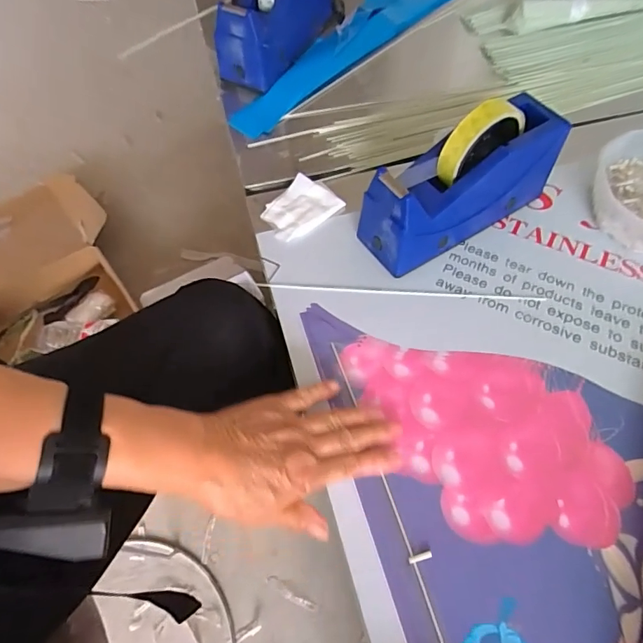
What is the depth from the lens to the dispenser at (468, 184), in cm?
45.1
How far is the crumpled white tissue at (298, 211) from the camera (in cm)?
51.2
